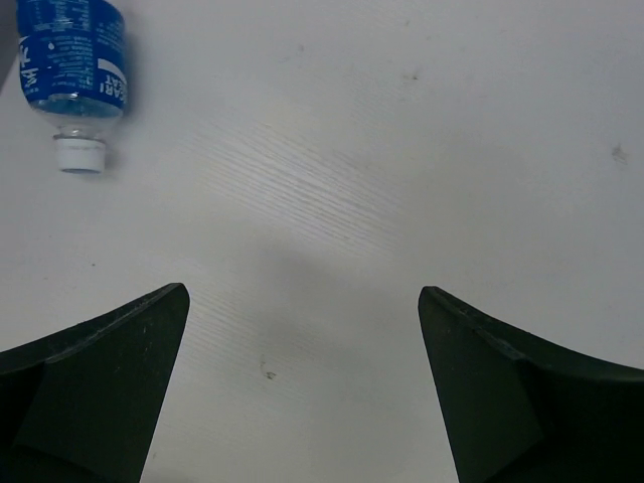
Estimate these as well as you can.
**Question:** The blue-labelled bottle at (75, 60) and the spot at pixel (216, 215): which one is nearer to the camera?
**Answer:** The blue-labelled bottle at (75, 60) is in front.

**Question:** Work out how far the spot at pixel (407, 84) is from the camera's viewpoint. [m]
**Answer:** Roughly 0.321 meters.

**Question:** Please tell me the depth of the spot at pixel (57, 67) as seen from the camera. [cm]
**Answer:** Depth: 24.8 centimeters.

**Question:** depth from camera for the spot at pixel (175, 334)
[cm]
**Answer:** 13.9 centimeters, roughly.

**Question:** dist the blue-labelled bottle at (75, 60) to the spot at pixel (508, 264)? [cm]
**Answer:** It comes to 35.5 centimeters.

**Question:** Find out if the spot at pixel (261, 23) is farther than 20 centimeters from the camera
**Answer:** yep

